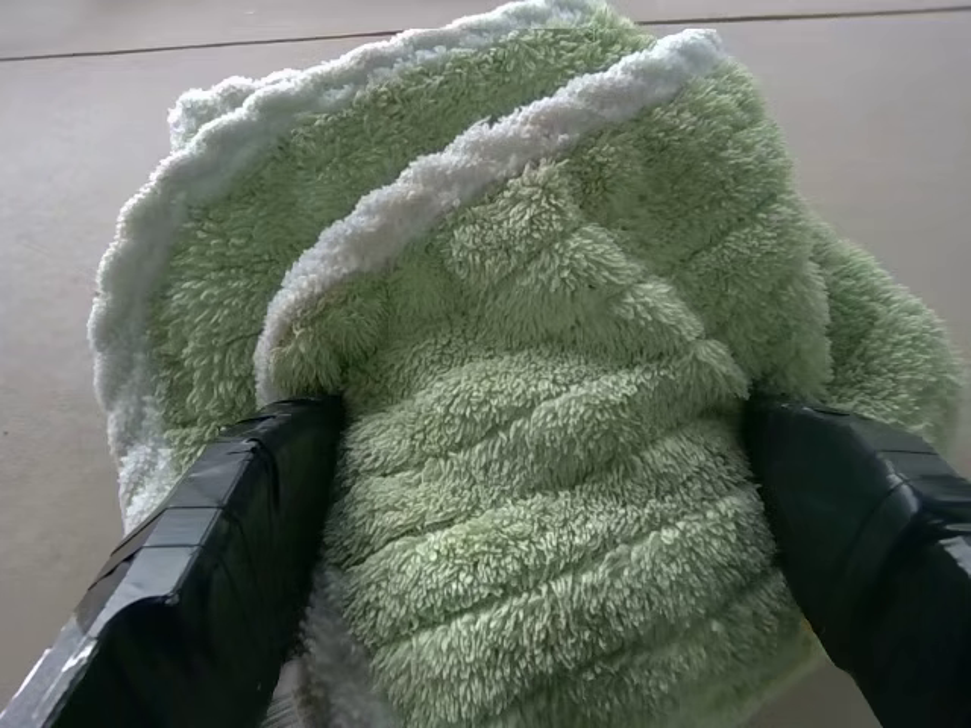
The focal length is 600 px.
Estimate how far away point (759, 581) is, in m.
0.08
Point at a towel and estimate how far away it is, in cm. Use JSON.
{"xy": [546, 381], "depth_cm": 8.4}
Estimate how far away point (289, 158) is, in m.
0.10
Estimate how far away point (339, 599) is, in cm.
7.9
